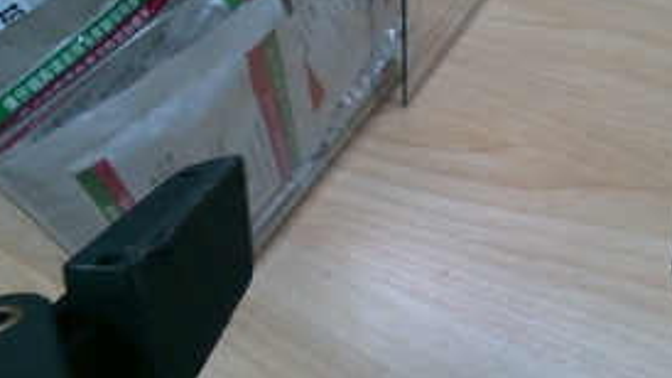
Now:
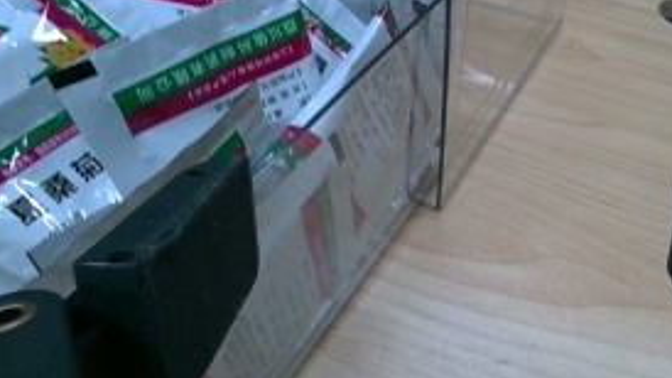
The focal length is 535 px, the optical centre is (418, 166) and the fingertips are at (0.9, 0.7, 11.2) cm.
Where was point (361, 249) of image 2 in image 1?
[322, 133]
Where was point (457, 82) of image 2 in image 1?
out of view
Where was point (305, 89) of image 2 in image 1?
out of view
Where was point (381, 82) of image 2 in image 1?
out of view
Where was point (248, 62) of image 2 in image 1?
out of view
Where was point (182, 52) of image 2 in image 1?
out of view
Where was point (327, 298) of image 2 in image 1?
[287, 178]
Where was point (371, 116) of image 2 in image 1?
out of view
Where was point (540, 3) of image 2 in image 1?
out of view
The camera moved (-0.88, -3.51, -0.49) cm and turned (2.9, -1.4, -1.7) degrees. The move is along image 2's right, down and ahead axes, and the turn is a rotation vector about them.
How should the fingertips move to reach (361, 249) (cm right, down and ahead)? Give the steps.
Same point in image 1: (322, 133)
Lens distortion: small
Corrected for the turn = (322, 133) rotated by (-2.9, 1.4, 1.7) degrees = (336, 158)
Disparity in y = 158 - 249 = -91 px
Pixels from centre = 158 - 166 = -8 px
Depth = (focal length × move down - pixels from centre × move ahead) / disparity = (535 × (-3.51) - (-8) × (-0.49)) / (-91) = (-1877.85 - 3.92) / (-91) = -1881.77 / (-91) = 20.7 cm
Right of the camera = (x - centre x) × depth / focal length = (361 - 418) × 20.7 / 535 = -2.2 cm
Down from the camera = (y - centre y) × depth / focal length = (249 - 166) × 20.7 / 535 = 3.2 cm
Offset = (right, down, depth) - fingertips = (-2.2, 3.2, 20.7) - (0.9, 0.7, 11.2) = (-3.1, 2.5, 9.5) cm
Between the fingers? no
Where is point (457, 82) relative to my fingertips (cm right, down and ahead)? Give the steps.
Same point in image 1: out of view, so can't triangulate
Depth ≈ 20.4 cm
Right of the camera = (x - centre x) × depth / focal length = (457 - 418) × 20.4 / 535 = 1.5 cm
Down from the camera = (y - centre y) × depth / focal length = (82 - 166) × 20.4 / 535 = -3.2 cm
Offset = (right, down, depth) - fingertips = (1.5, -3.2, 20.4) - (0.9, 0.7, 11.2) = (0.6, -3.9, 9.2) cm
Between the fingers? no
